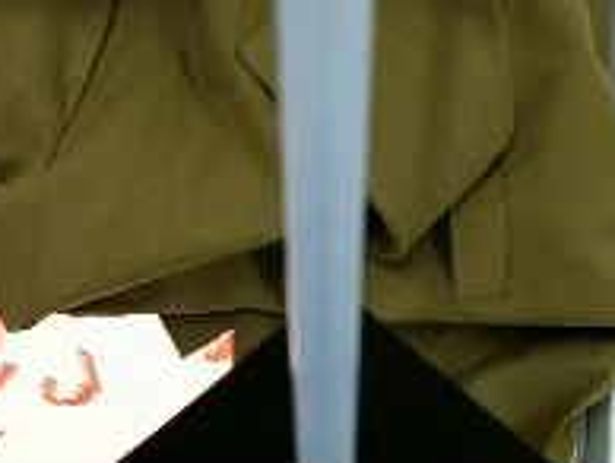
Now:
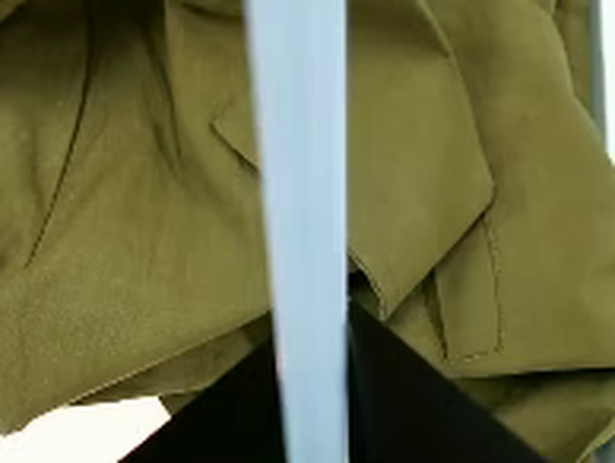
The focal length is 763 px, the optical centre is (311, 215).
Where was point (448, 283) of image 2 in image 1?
[461, 225]
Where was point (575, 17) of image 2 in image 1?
out of view
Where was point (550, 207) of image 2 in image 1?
[565, 160]
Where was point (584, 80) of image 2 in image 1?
[602, 51]
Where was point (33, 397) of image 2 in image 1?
[43, 300]
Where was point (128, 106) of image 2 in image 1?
[157, 27]
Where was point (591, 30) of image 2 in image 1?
[612, 3]
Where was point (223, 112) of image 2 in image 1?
[254, 35]
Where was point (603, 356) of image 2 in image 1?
[604, 314]
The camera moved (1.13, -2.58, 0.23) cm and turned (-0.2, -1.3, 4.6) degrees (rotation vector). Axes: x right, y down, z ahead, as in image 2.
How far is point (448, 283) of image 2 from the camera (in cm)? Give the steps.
Same point in image 1: (461, 225)
Lens distortion: small
Without the rotation = (461, 225) rotated by (0.2, 1.3, -4.6) degrees = (479, 210)
Parallax in y = 210 - 283 = -73 px
Pixels from centre = 210 - 215 = -5 px
Depth = (focal length * move down - pixels from centre * move ahead) / parallax = (763 * (-2.58) - (-5) * 0.23) / (-73) = (-1968.54 - (-1.15)) / (-73) = -1967.39 / (-73) = 27.0 cm
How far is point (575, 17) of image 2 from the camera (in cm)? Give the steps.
Same point in image 1: out of view, so can't triangulate
Depth by eye ≈ 34.0 cm
